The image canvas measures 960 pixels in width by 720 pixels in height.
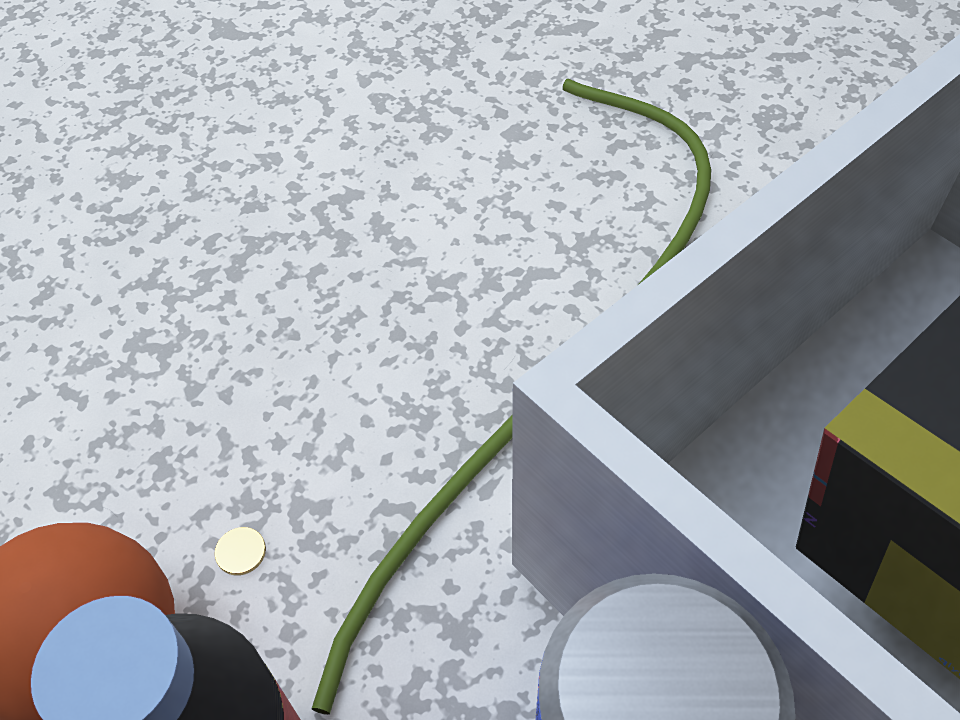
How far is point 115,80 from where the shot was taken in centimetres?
52.4

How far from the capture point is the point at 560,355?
0.879ft

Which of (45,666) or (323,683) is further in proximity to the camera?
(323,683)

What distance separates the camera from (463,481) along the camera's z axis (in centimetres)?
37.5

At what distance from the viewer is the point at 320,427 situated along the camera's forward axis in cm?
39.7

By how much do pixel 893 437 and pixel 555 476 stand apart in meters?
0.089

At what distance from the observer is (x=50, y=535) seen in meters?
0.307

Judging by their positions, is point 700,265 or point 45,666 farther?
point 700,265

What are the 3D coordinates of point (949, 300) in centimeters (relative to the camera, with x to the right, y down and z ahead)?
(20.1, -2.5, 42.2)

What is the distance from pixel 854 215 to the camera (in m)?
0.347

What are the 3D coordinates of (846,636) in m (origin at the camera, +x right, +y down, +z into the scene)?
(0.082, 0.062, 0.222)

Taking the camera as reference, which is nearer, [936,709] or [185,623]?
[936,709]

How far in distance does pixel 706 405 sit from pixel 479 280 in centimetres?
12.3

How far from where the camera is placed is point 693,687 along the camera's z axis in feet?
0.664

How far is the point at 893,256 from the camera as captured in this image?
1.406ft

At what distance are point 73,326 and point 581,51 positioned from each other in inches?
11.53

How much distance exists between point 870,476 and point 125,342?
30.9 cm
